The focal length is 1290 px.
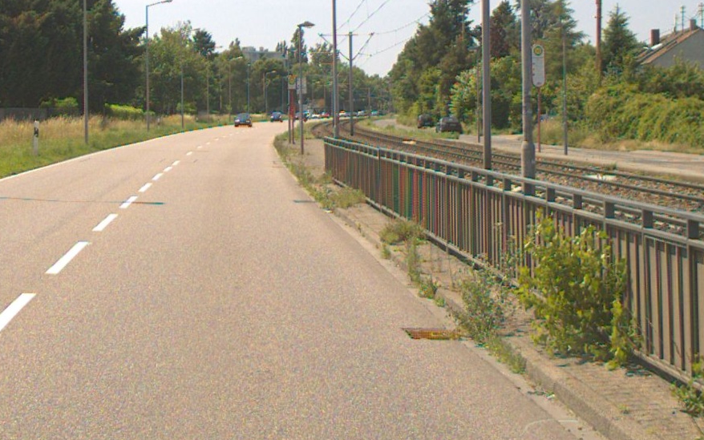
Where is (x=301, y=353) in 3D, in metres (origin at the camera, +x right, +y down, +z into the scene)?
(-0.33, 0.81, 8.38)

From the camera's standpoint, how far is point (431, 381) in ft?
25.1

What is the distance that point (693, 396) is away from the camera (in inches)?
260

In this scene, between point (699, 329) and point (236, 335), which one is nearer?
point (699, 329)

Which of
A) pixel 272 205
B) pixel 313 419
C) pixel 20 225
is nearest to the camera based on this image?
pixel 313 419

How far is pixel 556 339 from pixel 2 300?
462cm

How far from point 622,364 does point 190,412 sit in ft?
8.45

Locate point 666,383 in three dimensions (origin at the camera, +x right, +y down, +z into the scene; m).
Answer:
(1.66, 0.82, 7.15)

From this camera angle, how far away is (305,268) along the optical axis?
1285 centimetres

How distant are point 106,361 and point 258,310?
2233 mm

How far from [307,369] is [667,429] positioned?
94.4 inches

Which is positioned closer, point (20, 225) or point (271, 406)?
point (271, 406)

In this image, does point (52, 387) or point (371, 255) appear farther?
point (371, 255)

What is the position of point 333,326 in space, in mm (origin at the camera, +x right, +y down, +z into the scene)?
(-139, 733, 9463)

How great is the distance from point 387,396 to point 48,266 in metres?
6.05

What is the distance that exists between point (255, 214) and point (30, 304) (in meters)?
9.19

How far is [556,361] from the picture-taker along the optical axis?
786 centimetres

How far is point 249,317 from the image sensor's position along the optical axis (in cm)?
976

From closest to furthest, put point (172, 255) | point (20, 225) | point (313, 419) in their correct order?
point (313, 419) < point (172, 255) < point (20, 225)

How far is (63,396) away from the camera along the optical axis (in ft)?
22.7

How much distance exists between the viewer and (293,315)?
33.0ft

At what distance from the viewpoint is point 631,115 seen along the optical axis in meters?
62.4

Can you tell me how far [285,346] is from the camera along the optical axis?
28.2 feet
